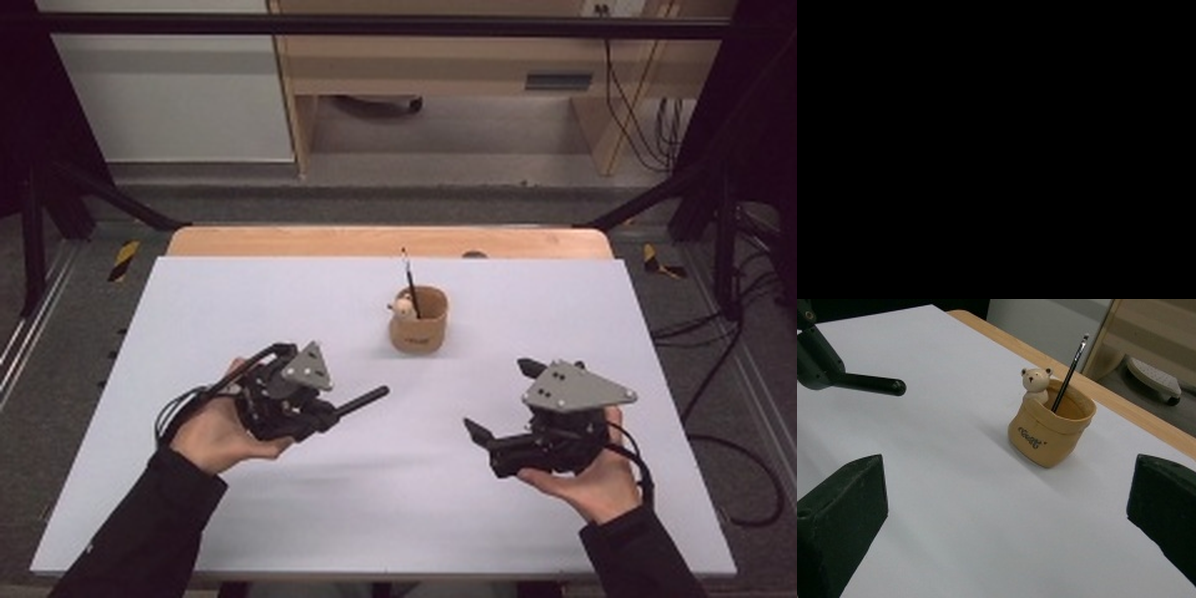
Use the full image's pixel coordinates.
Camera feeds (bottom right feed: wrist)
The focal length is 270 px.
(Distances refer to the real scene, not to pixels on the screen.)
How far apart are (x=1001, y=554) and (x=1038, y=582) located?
0.037m

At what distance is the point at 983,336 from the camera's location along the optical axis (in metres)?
0.550

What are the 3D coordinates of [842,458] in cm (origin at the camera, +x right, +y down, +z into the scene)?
(-16.4, 1.1, 27.9)

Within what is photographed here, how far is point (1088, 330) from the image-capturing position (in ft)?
4.666

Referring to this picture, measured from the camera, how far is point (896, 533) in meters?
0.236

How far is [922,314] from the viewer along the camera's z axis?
0.575 m

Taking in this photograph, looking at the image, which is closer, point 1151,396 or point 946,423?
point 946,423

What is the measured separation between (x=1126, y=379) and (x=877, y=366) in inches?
73.62

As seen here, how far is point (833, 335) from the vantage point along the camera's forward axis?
45.0 centimetres

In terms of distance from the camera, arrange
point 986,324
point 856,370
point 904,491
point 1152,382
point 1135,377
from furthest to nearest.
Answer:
point 1135,377, point 1152,382, point 986,324, point 856,370, point 904,491

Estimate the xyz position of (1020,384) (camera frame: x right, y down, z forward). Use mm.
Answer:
(39, -106, 450)

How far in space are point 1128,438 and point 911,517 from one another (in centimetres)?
32.0

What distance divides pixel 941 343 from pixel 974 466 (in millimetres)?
302

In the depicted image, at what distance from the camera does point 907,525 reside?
244 millimetres

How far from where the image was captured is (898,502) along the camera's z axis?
0.846 feet

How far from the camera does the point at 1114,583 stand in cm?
24.5

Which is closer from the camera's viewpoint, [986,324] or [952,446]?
[952,446]
